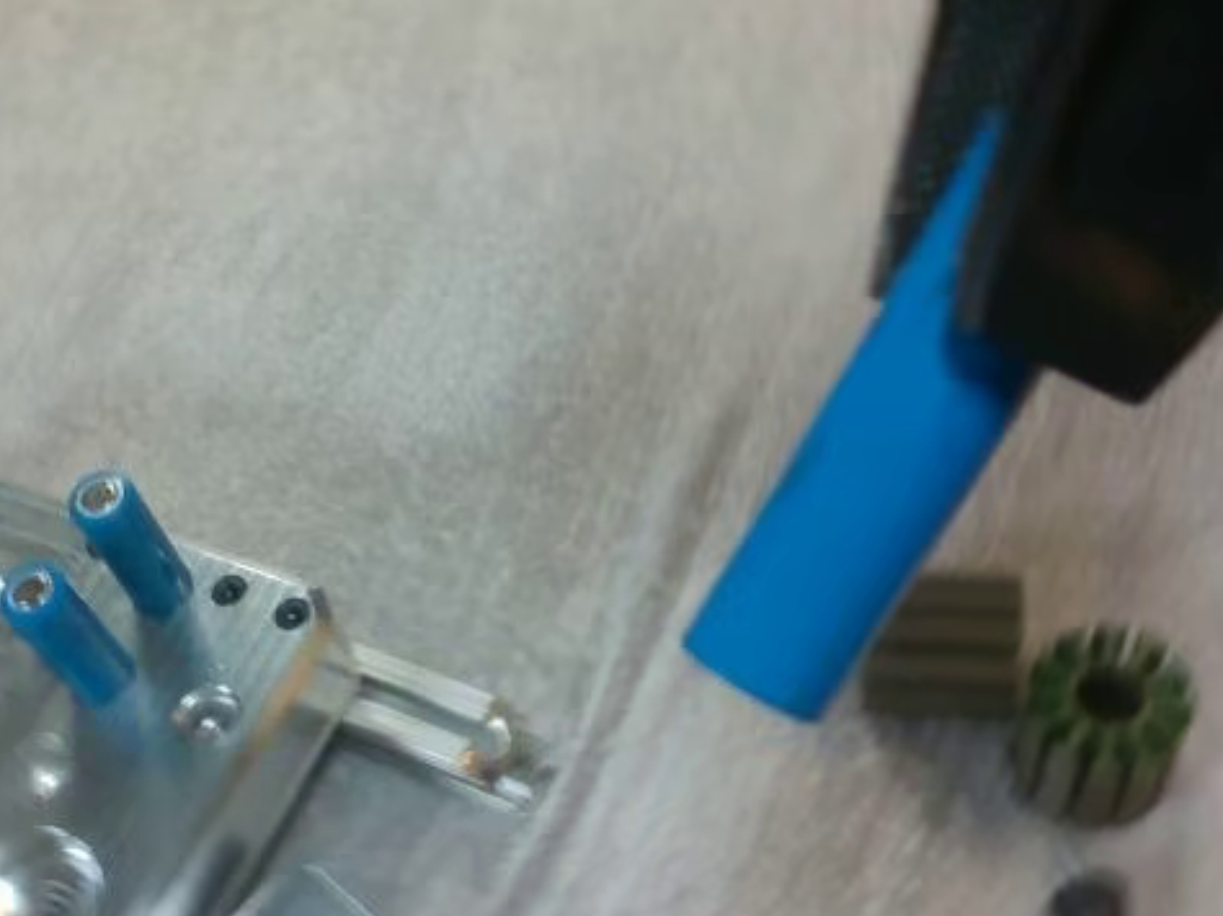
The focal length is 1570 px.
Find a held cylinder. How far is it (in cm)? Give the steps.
Pixel: (865, 483)
Endpoints: (837, 385), (982, 469)
Apparent span = √((982 − 837)² + (469 − 385)²) = 168 px
True span ≈ 1.8 cm
Distance from the camera = focal length × true span / apparent span = 1570 × 1.8 / 168 = 16.8 cm
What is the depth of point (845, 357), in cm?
51.3
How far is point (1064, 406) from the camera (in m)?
0.486
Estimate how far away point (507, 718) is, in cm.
45.4
